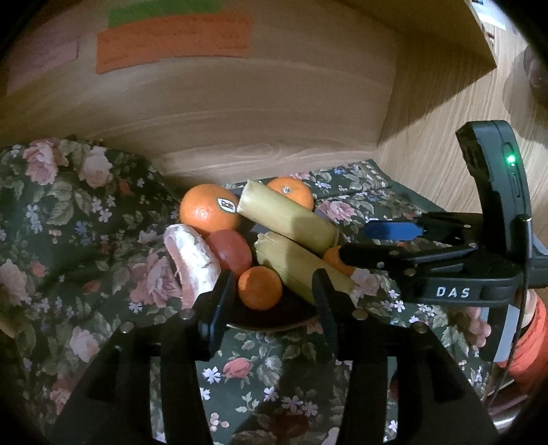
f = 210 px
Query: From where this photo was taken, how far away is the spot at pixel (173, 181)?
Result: roughly 29.0 cm
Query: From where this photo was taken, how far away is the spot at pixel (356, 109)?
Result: roughly 34.1 cm
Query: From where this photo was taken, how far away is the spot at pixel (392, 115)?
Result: roughly 35.7 cm
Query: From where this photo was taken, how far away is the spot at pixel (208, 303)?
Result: roughly 8.7 cm
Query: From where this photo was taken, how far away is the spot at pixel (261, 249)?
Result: roughly 19.2 cm
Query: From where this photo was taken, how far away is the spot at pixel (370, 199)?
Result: roughly 35.1 cm
